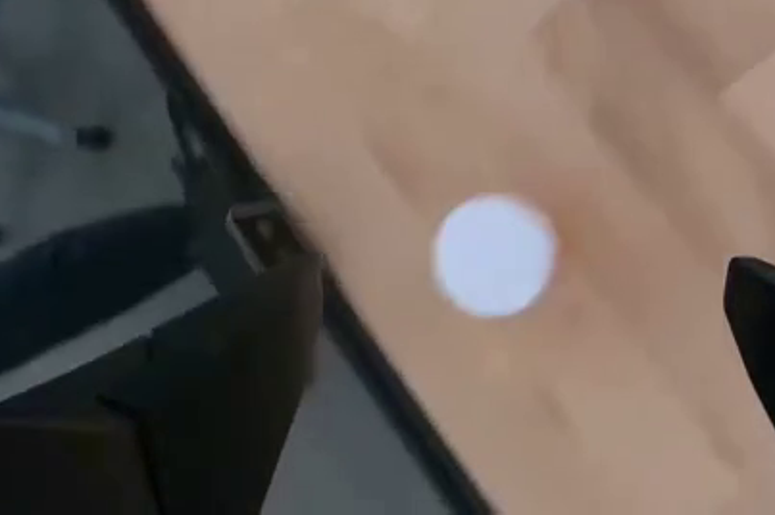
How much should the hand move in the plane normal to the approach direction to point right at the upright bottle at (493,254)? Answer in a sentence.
Move 0.3 centimetres left and 5.4 centimetres down.
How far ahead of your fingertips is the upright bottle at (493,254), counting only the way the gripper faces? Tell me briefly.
Around 11.1 centimetres forward.
